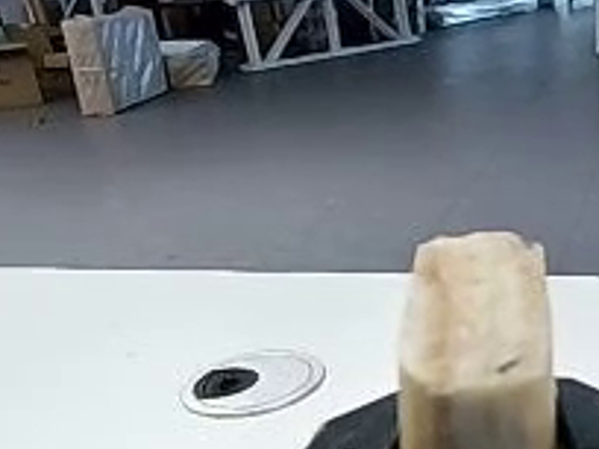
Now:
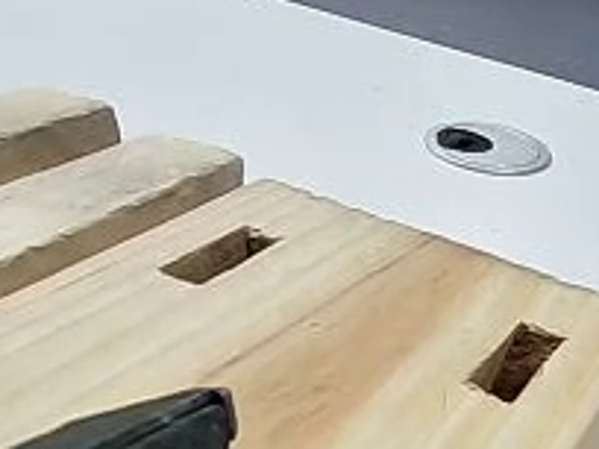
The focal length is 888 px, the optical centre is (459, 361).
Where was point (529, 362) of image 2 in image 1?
out of view
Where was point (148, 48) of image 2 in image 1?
out of view
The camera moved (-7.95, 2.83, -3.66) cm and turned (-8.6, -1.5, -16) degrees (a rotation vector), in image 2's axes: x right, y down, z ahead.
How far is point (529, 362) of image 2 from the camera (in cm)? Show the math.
Same point in image 1: out of view, so can't triangulate
Depth ≈ 22.2 cm
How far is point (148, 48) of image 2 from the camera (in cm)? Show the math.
Same point in image 1: out of view, so can't triangulate
Depth ≈ 44.7 cm
